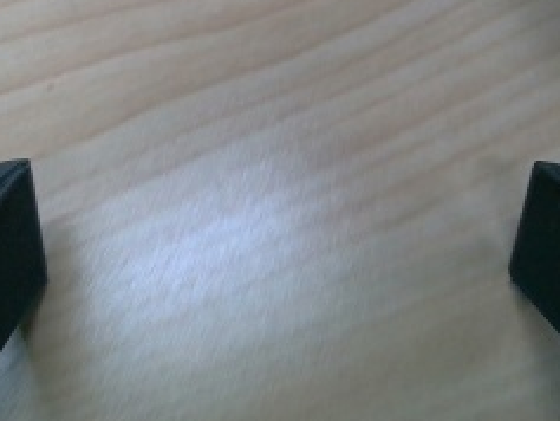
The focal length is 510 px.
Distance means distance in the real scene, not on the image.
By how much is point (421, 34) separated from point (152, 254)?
8.0cm

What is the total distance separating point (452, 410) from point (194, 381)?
0.045 meters

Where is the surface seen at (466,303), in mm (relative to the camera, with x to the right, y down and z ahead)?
(35, 17, 99)

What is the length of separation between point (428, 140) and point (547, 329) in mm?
43

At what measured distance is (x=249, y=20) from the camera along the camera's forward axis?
0.120 meters

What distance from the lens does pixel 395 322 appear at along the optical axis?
97 mm

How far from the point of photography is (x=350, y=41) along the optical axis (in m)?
0.119

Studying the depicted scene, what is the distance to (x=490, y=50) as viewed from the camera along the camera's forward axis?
0.397 ft

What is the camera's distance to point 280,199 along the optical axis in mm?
104

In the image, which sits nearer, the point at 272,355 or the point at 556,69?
the point at 272,355

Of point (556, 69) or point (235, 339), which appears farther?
point (556, 69)

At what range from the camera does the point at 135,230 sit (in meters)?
0.100

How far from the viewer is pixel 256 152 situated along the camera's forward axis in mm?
107

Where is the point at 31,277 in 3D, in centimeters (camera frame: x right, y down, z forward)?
(-4.1, 1.1, 8.3)

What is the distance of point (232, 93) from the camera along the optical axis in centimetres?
11.2

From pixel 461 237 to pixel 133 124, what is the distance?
71mm

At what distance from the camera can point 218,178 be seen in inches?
4.12

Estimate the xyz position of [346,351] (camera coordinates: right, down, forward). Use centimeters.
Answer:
(1.2, 2.5, 9.4)

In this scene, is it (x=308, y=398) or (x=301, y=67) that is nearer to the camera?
(x=308, y=398)

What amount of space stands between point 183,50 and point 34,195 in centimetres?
5.2
